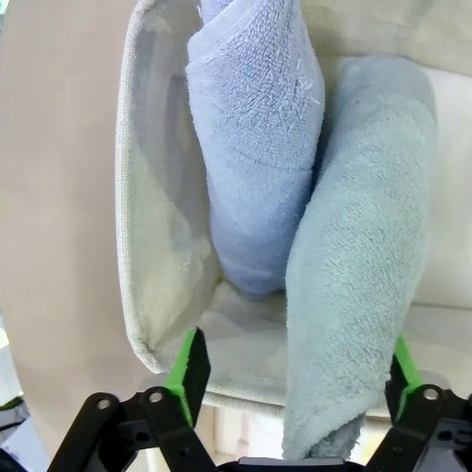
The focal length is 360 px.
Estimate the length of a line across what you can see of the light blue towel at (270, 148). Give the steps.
Real span ≈ 5.8 cm
Endpoints: (202, 148), (315, 148)
Span in pixels = 315 - 202 = 113 px
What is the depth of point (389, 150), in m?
0.16
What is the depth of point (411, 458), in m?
0.07
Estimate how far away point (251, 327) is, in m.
0.24
